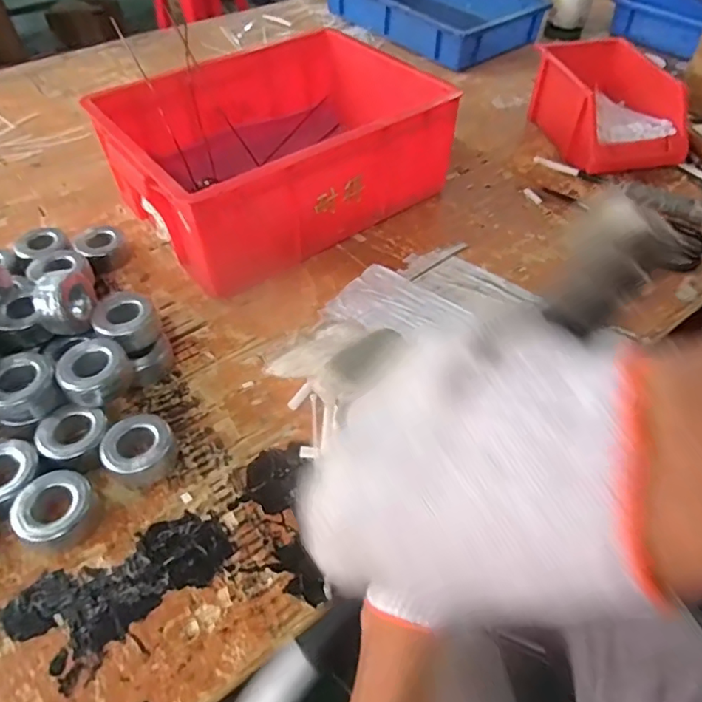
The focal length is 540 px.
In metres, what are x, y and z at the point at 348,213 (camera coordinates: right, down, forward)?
(-0.003, -0.179, 0.707)

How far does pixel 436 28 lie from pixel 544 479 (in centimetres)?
115.8

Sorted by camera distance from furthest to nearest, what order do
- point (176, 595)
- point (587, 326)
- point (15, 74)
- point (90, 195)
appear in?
point (15, 74), point (90, 195), point (176, 595), point (587, 326)

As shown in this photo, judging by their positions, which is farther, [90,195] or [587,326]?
[90,195]

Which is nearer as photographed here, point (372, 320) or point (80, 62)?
point (372, 320)

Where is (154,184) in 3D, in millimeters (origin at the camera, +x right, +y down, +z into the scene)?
(-213, -180, 585)

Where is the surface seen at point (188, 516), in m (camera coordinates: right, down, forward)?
(-0.143, 0.145, 0.474)

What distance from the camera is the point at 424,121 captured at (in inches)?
27.63

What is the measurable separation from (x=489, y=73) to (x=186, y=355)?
89.4 cm

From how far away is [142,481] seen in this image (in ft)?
1.559

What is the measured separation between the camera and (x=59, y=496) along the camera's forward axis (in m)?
0.469

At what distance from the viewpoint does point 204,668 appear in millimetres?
401

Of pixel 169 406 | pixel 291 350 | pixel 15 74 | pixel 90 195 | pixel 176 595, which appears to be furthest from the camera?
pixel 15 74

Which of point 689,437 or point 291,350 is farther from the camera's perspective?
point 291,350

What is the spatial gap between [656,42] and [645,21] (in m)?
0.051

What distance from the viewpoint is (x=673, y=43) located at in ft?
3.712

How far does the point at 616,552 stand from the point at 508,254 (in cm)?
62.3

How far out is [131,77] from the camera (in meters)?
1.116

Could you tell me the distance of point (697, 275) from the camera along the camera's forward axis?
67.8cm

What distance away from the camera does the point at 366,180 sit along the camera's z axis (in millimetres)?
692

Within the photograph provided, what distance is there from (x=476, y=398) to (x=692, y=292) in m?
0.636

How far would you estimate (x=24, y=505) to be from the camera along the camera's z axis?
1.469 ft

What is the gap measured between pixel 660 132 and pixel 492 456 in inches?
33.97
